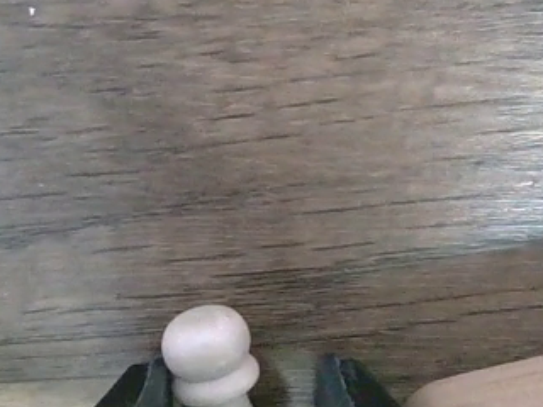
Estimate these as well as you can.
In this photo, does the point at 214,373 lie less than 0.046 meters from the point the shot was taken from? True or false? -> False
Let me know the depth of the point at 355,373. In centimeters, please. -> 8.7 centimeters
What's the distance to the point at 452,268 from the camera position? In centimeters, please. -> 9.0 centimeters
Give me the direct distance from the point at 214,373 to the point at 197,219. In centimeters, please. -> 2.1 centimeters
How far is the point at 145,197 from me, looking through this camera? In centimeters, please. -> 8.8 centimeters
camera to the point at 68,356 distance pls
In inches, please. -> 3.9 inches
